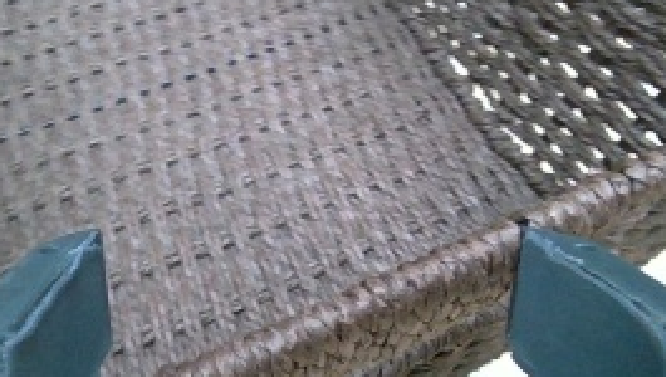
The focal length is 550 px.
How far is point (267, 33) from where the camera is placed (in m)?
0.306

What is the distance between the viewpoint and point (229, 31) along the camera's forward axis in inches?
12.08

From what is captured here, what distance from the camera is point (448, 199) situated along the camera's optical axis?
9.93 inches

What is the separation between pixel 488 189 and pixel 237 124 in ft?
0.399

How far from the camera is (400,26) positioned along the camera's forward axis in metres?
0.316

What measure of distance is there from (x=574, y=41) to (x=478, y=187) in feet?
0.237

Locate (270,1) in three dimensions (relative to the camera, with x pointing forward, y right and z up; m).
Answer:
(0.321, -0.037, 0.108)

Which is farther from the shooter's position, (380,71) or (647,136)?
(380,71)

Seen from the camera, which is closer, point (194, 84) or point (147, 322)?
point (147, 322)

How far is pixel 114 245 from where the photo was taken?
22.6 centimetres

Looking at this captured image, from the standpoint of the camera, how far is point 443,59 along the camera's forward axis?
0.297 m

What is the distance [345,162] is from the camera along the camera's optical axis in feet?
0.856

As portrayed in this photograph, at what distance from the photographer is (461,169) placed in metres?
0.262

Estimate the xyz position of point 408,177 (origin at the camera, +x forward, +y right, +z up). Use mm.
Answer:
(258, 34, 5)

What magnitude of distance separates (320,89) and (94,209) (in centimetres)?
12.8

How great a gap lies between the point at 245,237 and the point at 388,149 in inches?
3.22

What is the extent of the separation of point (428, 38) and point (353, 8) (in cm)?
4.9

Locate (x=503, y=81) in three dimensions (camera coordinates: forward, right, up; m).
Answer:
(0.275, 0.080, 0.050)

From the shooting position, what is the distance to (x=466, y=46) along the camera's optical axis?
29.2 centimetres

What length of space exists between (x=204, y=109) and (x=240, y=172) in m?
0.044
